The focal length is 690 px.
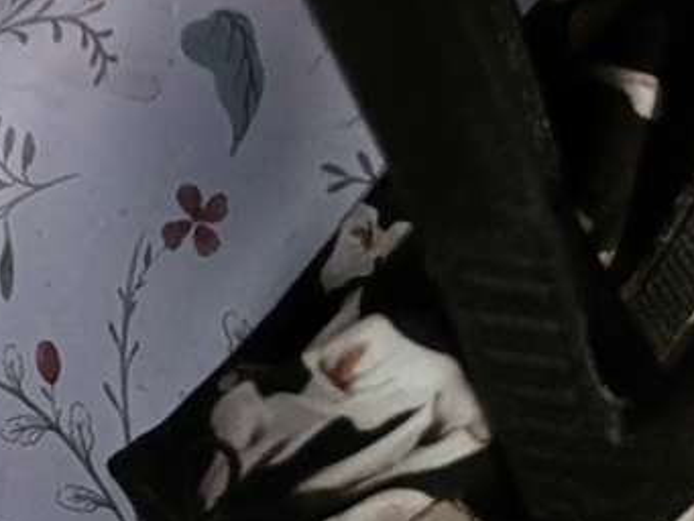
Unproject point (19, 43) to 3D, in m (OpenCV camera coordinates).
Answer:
(-0.069, -0.047, 0.132)

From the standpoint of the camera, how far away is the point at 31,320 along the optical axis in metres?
0.120

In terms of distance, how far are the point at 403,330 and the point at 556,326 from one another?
17mm

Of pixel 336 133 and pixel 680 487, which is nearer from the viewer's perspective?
pixel 680 487

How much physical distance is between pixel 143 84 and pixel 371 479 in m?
0.088

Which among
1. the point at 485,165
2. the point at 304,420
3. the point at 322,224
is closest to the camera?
the point at 485,165

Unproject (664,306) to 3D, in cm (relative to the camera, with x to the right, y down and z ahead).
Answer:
(2.9, 0.4, 6.0)

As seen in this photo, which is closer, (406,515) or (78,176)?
(406,515)

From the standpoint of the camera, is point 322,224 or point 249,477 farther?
point 322,224

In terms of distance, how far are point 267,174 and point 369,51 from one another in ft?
0.232

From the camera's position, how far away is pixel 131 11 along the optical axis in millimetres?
125

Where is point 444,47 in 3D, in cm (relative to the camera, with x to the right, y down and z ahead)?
(0.6, -1.3, 4.2)

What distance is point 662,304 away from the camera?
0.060 metres

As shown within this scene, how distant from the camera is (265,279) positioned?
0.357 feet

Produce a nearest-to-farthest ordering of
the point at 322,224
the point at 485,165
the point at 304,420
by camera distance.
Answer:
the point at 485,165 < the point at 304,420 < the point at 322,224

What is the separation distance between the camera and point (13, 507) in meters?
0.116

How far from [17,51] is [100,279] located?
5.7 cm

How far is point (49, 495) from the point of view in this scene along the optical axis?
11.4cm

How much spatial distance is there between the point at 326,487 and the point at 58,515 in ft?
0.245

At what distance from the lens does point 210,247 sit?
0.370 ft

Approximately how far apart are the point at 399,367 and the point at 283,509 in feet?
0.060

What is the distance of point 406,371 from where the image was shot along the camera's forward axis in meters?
0.064

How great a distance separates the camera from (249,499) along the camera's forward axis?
6.7 centimetres
